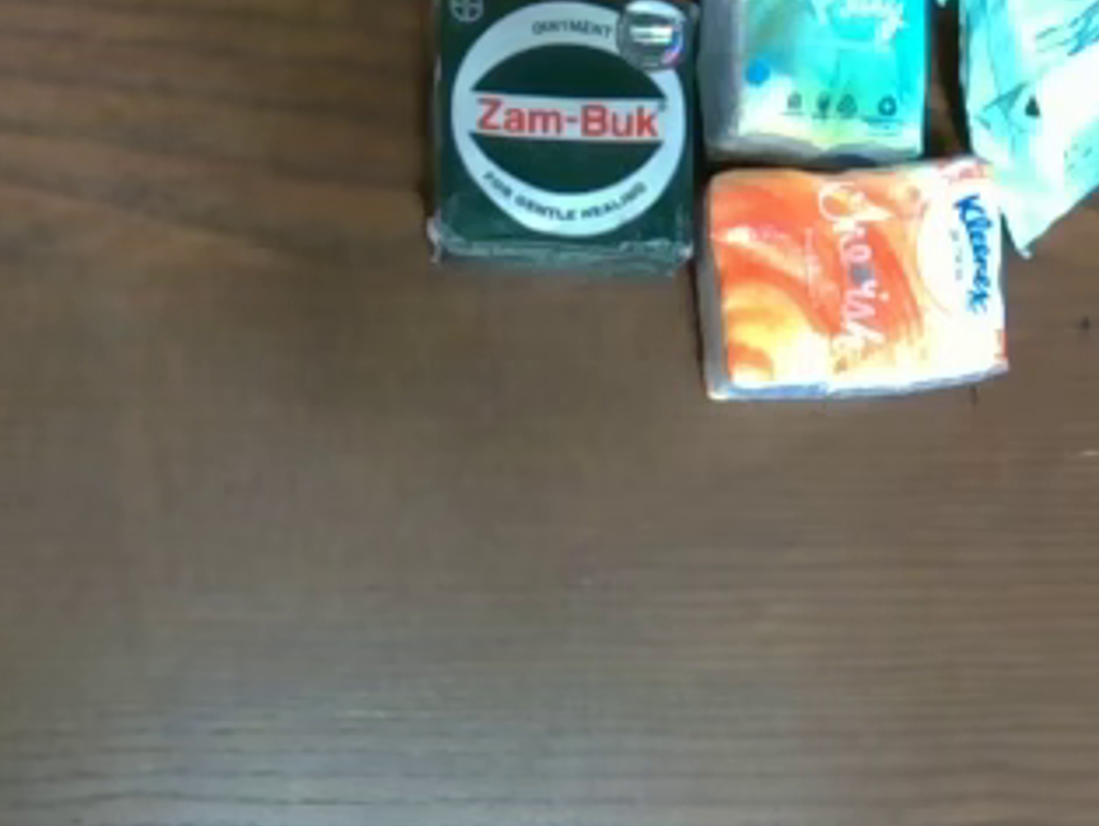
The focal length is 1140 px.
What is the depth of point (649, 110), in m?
0.271
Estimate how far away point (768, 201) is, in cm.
27.3
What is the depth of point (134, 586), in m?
0.283
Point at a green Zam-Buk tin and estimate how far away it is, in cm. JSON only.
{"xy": [565, 82], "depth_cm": 26.9}
